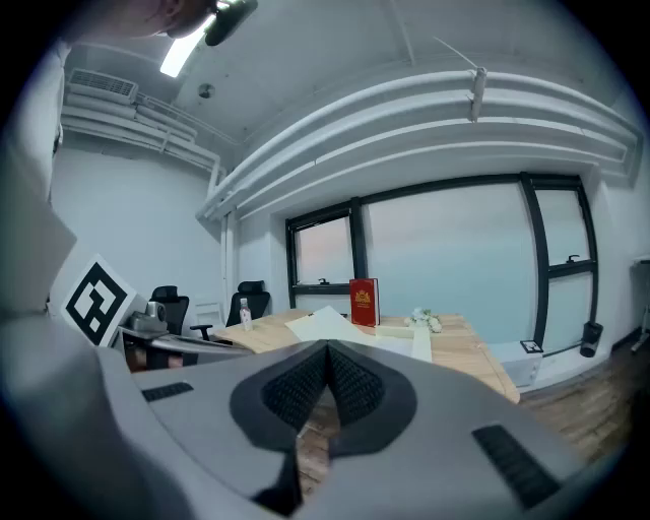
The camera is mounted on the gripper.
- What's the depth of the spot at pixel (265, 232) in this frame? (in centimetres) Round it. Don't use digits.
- One hundred seventy centimetres
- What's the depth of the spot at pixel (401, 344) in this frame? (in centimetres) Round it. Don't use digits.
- Fifty-five centimetres
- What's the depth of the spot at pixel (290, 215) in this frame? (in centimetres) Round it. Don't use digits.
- One hundred seventy-eight centimetres
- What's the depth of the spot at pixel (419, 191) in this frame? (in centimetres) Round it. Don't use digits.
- One hundred eighteen centimetres
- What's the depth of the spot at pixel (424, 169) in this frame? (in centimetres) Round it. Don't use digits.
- Ninety-eight centimetres
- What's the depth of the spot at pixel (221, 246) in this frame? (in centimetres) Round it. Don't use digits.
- One hundred eighty-six centimetres
